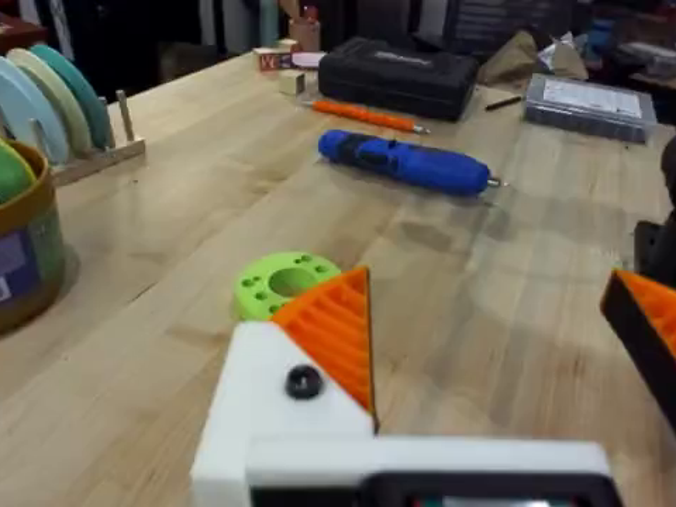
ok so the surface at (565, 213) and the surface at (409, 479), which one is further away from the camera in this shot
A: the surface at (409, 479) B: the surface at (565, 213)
B
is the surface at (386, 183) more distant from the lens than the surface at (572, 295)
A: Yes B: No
A
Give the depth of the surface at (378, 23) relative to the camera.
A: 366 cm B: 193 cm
B
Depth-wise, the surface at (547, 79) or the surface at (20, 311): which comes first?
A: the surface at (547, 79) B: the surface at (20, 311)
B
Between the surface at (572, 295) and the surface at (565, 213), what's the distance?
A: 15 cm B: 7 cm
A
